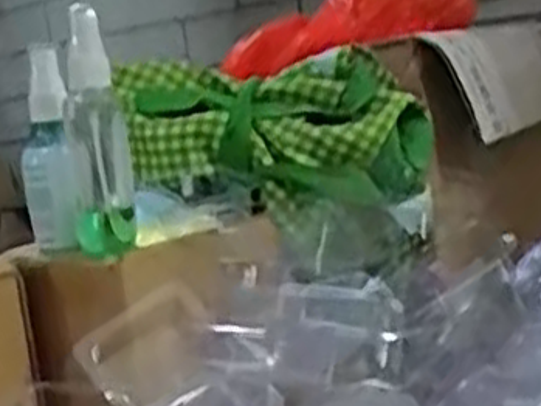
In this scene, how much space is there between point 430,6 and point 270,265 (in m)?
0.295

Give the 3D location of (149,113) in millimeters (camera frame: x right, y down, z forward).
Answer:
(-81, -60, 698)

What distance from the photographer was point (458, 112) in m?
0.779

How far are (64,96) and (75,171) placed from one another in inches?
1.87

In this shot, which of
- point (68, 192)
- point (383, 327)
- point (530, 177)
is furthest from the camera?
point (530, 177)

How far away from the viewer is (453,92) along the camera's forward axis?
776mm

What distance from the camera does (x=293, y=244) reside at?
0.672m

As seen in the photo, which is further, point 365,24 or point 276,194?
point 365,24

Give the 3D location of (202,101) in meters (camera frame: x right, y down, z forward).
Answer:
(-0.046, -0.068, 0.697)

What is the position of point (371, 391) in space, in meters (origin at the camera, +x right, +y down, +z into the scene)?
(0.050, 0.093, 0.520)

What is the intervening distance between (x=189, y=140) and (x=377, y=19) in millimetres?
213

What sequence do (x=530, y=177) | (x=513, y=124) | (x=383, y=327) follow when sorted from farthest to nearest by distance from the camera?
1. (x=530, y=177)
2. (x=513, y=124)
3. (x=383, y=327)

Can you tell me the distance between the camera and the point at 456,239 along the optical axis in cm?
72.6

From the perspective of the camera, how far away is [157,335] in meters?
0.579

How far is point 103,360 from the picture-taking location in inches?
21.93

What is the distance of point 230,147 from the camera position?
68.9 cm

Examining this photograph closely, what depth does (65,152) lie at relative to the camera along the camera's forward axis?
24.01 inches

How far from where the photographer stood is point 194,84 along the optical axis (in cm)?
71.4

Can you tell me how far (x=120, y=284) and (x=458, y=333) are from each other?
0.200 m

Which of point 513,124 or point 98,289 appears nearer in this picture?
point 98,289

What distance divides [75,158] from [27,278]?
0.076 metres

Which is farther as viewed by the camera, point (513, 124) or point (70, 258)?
point (513, 124)

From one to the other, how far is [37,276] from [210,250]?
4.04 inches
